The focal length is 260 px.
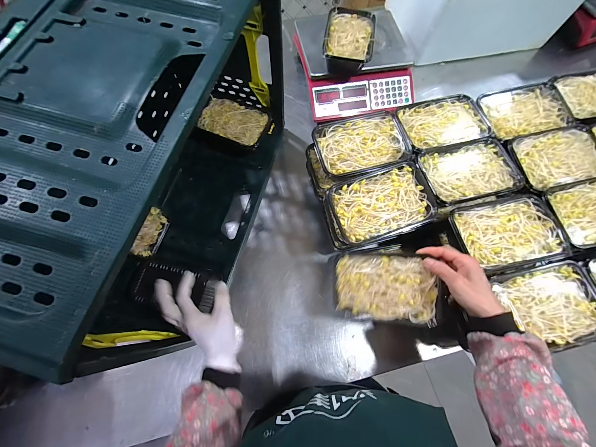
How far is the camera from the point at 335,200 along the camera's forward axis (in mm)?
485

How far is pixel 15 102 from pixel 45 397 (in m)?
0.570

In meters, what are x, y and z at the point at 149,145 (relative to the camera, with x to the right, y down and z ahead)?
(-0.158, -0.083, 0.279)

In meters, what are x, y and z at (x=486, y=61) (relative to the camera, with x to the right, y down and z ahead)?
(0.633, -0.544, 0.883)

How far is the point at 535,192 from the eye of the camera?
0.497 meters

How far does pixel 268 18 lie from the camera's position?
19.13 inches

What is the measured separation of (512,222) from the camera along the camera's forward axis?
18.69 inches

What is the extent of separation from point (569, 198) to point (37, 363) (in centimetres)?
78.4

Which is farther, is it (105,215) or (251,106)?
(251,106)

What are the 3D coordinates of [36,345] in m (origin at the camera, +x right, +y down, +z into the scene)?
(-0.205, 0.095, 0.206)

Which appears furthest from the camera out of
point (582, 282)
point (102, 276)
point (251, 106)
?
point (251, 106)

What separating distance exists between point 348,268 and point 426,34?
73.9 cm

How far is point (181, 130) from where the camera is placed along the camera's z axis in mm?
279

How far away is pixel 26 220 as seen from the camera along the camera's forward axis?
0.784 ft

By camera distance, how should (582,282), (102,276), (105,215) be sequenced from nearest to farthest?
(102,276)
(105,215)
(582,282)

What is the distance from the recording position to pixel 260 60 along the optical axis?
0.576 m

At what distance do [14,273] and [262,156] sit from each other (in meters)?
0.558

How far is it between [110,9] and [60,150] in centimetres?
22.2

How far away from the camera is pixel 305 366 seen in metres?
0.556

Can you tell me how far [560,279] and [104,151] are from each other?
68.7cm

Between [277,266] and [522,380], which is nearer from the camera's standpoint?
[522,380]

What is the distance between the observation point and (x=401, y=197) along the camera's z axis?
48.4cm

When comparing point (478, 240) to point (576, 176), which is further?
point (576, 176)
